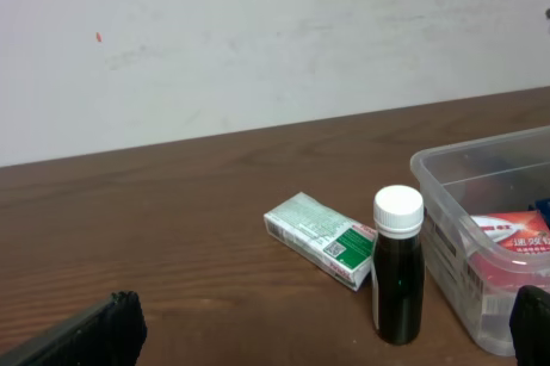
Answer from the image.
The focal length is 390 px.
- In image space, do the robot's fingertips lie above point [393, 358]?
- yes
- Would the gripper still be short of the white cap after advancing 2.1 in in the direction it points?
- yes
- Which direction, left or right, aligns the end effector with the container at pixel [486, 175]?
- right
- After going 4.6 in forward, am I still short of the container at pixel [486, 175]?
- yes
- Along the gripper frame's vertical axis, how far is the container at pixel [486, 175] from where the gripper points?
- down: 3.0 in
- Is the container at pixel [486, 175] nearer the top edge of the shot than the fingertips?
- yes
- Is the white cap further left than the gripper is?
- no
